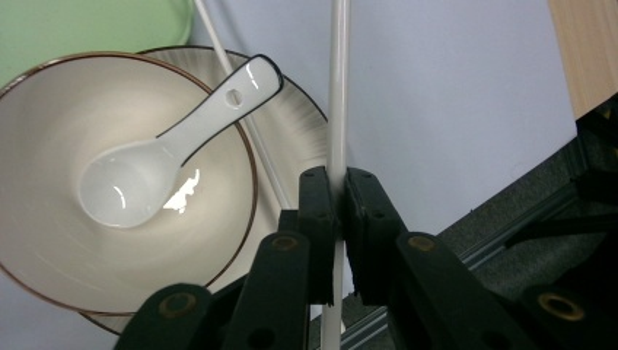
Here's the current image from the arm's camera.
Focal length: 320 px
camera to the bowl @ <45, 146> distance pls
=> Maybe 147 millimetres.
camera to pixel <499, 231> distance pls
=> Maybe 1148 millimetres.
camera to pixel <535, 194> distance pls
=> Maybe 1159 millimetres.
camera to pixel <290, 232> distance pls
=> Maybe 75 millimetres.
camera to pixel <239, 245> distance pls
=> Maybe 146 millimetres.
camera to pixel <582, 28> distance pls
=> Maybe 266 millimetres.
